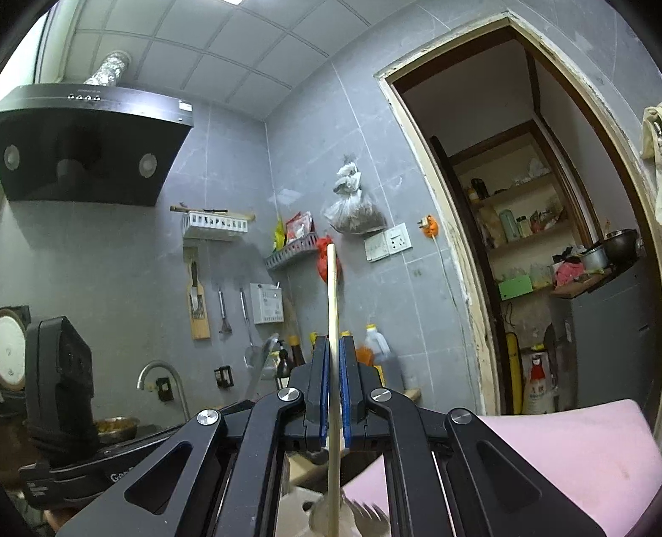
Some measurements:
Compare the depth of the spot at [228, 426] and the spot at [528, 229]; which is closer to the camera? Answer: In this photo, of the spot at [228, 426] and the spot at [528, 229], the one closer to the camera is the spot at [228, 426].
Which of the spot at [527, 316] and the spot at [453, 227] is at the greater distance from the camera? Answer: Comparing the spot at [527, 316] with the spot at [453, 227], the object at greater depth is the spot at [527, 316].
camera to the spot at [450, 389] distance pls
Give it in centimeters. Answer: Along the camera's viewing axis, the spot at [450, 389] is 69.5 cm out.
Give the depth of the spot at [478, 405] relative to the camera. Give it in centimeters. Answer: From the viewpoint of this photo, the spot at [478, 405] is 63.0 cm away.
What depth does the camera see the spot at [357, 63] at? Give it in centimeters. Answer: The photo places the spot at [357, 63] at a depth of 96.7 cm.
